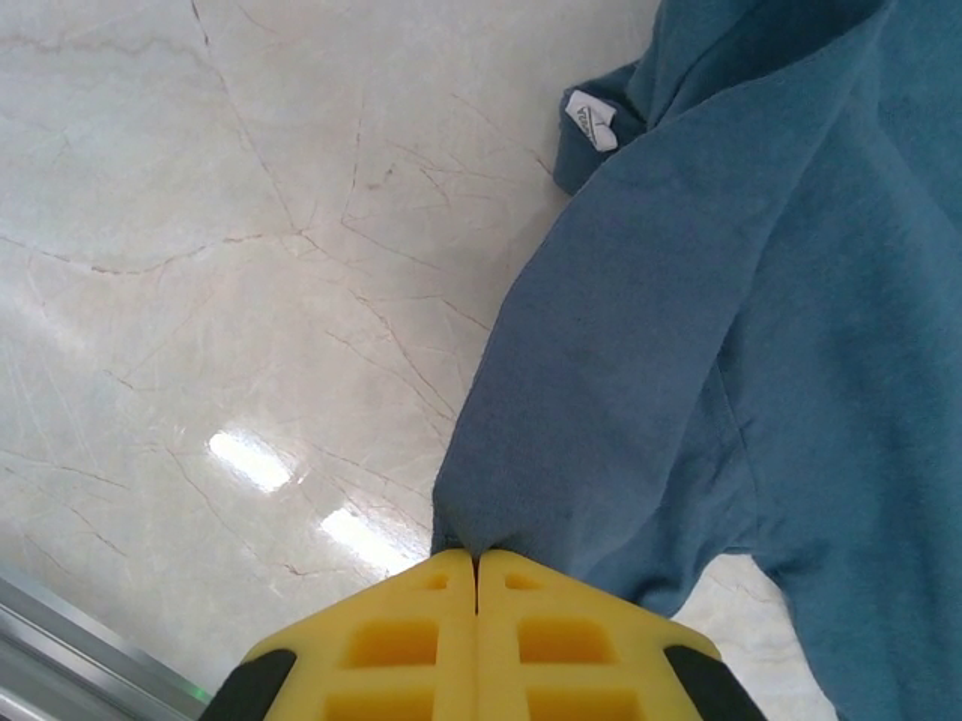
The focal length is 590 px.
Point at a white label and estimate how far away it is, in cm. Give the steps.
Location: (592, 120)
Edges: (582, 130), (611, 106)
Size in the image = sqrt((611 - 582)^2 + (130 - 106)^2) = 38 px
Actual size: about 1.1 cm
Distance = focal length * actual size / size in the image = 590 * 1.1 / 38 = 17.1 cm
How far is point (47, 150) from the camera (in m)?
0.178
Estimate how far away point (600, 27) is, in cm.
18.0
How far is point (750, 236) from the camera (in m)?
0.166
